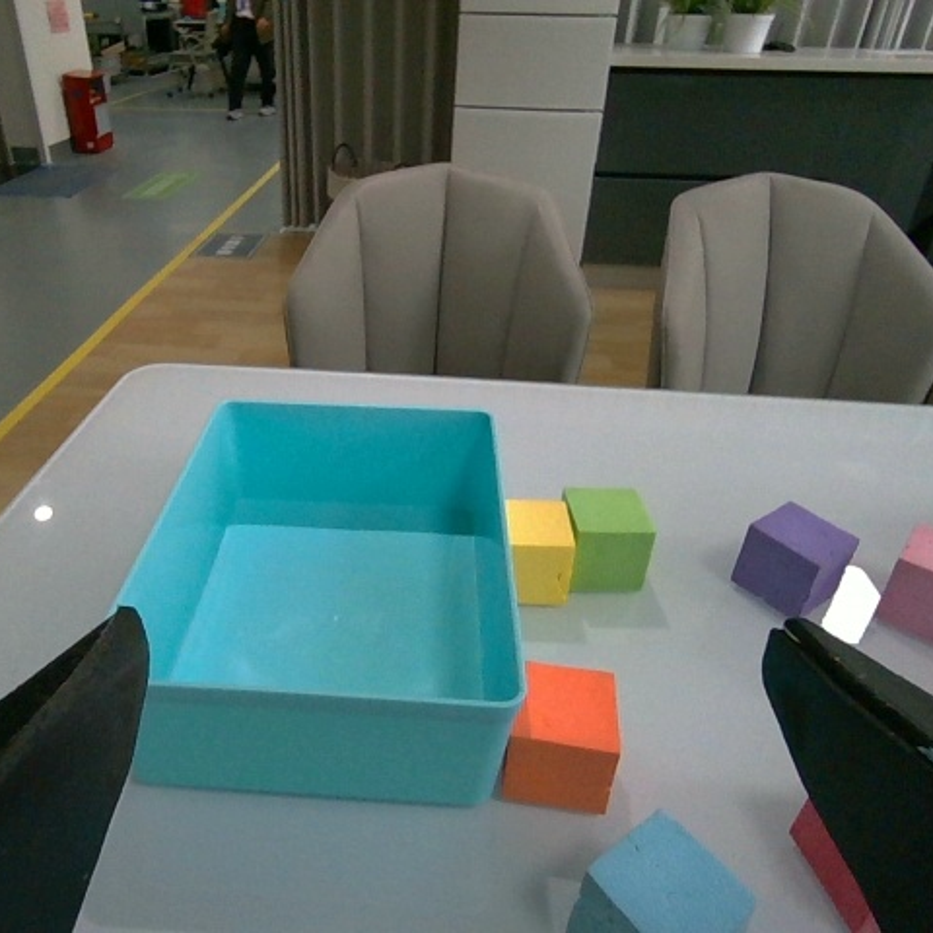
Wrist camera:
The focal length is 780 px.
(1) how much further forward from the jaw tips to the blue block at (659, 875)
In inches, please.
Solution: 5.6 inches
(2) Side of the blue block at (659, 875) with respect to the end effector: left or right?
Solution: Right
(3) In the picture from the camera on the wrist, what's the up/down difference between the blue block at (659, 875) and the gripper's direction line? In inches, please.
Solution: Down 10.8 inches
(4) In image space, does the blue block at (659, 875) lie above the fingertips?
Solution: No
